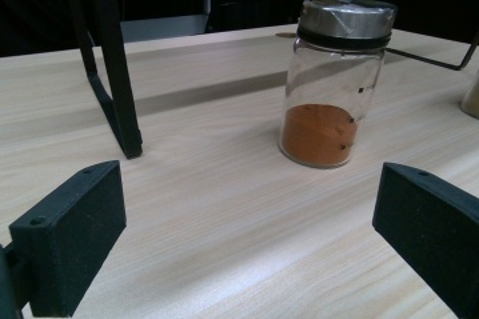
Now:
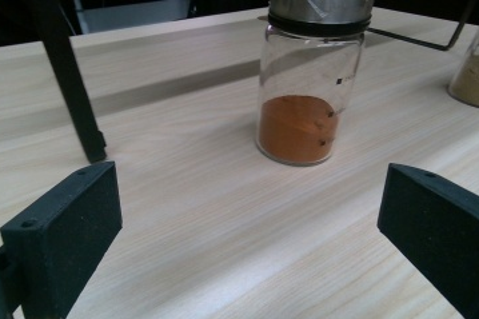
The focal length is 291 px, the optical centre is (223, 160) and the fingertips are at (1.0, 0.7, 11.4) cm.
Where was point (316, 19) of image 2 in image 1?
[343, 34]
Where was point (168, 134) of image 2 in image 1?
[197, 135]
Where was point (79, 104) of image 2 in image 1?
[122, 101]
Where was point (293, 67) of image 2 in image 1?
[318, 78]
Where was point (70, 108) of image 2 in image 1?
[113, 104]
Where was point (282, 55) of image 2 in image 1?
[308, 67]
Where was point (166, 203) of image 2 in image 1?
[197, 195]
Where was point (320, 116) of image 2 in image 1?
[341, 123]
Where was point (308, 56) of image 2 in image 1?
[332, 68]
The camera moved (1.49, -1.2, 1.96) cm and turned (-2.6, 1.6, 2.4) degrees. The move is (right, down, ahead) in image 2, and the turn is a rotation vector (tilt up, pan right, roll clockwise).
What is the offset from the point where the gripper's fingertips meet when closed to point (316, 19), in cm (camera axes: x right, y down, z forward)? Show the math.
Match in image 1: (343, 34)
Lens distortion: small, but the point shifts too little to triangulate reliably
Depth by eye ~ 16.0 cm
Right of the camera = (x - centre x) * depth / focal length = (316 - 223) * 16.0 / 291 = 5.1 cm
Down from the camera = (y - centre y) * depth / focal length = (19 - 160) * 16.0 / 291 = -7.8 cm
From the fingertips = (right, down, depth) - fingertips = (5.1, -7.8, 16.0) - (1.0, 0.7, 11.4) = (4.1, -8.5, 4.6) cm
Is that point where the fingertips would close? no
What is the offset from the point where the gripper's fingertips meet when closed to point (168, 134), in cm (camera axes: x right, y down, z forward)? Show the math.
Match in image 1: (197, 135)
Lens distortion: small
Without the rotation = (197, 135) rotated by (2.6, -1.6, -2.4) degrees = (187, 123)
Disparity in x = 187 - 168 = 19 px
Pixels from centre = 187 - 223 = -36 px
Depth = (focal length * move right - pixels from centre * move ahead) / disparity = (291 * 1.49 - (-36) * 1.96) / 19 = (433.59 - (-70.56)) / 19 = 504.15 / 19 = 26.5 cm
Right of the camera = (x - centre x) * depth / focal length = (168 - 223) * 26.5 / 291 = -5.0 cm
Down from the camera = (y - centre y) * depth / focal length = (134 - 160) * 26.5 / 291 = -2.4 cm
From the fingertips = (right, down, depth) - fingertips = (-5.0, -2.4, 26.5) - (1.0, 0.7, 11.4) = (-6.0, -3.1, 15.1) cm
Is that point where the fingertips would close? no
